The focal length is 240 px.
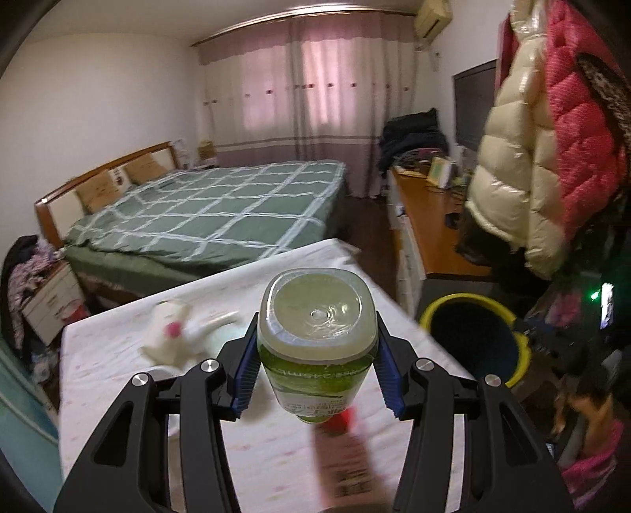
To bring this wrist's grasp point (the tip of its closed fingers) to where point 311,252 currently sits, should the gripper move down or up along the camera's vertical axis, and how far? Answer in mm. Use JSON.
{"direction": "up", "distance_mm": 49}

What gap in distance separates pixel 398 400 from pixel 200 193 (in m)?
1.96

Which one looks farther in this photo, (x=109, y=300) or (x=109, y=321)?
(x=109, y=300)

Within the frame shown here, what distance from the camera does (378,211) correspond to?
2684 millimetres

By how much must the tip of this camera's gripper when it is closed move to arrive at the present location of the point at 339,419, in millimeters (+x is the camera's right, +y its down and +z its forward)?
(25, 118, 65)

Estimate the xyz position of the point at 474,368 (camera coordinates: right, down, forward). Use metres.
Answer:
(0.380, 0.257, 0.439)

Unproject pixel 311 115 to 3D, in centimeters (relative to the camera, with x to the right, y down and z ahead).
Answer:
(-2.5, -178.1, 263.9)

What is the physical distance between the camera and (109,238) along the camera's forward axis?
1163mm

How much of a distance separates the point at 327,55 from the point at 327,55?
11mm

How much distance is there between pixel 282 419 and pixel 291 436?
0.02m

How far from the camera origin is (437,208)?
1184mm

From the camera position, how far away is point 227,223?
1.13 m

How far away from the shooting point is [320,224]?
1.11m

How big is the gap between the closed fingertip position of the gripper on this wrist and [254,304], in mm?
281

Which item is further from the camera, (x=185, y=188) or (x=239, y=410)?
(x=185, y=188)

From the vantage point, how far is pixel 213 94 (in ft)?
8.63

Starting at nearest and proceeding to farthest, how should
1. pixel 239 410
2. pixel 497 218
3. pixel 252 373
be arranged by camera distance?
pixel 239 410, pixel 252 373, pixel 497 218

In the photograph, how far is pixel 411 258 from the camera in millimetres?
976

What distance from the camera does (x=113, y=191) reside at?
1.64 m

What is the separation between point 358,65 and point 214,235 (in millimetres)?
2656

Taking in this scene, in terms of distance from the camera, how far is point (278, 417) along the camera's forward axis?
0.23 m

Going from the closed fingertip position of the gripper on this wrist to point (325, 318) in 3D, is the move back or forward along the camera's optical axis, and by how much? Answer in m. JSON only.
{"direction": "back", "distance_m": 0.029}

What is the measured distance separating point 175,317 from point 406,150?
239.6 centimetres

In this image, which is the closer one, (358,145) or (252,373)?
(252,373)

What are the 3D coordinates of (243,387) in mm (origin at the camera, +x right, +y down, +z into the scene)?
(-24, 43, 72)

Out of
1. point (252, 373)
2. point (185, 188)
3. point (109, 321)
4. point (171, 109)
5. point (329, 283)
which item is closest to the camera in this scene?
point (252, 373)

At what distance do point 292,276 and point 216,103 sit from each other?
12.009 ft
